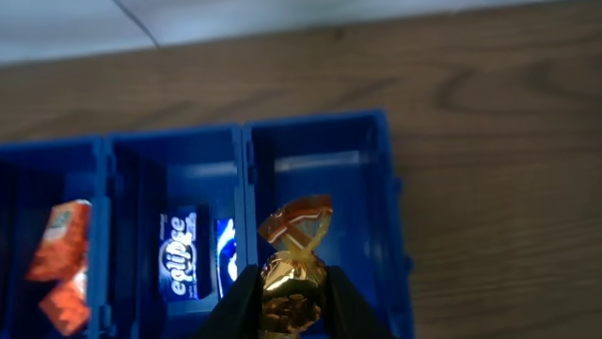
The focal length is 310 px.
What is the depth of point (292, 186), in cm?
28.5
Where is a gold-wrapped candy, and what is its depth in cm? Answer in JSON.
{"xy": [293, 230], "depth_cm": 8.2}
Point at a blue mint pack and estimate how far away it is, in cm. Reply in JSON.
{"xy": [179, 288], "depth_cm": 24.8}
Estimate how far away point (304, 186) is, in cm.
28.5
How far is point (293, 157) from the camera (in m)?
0.288
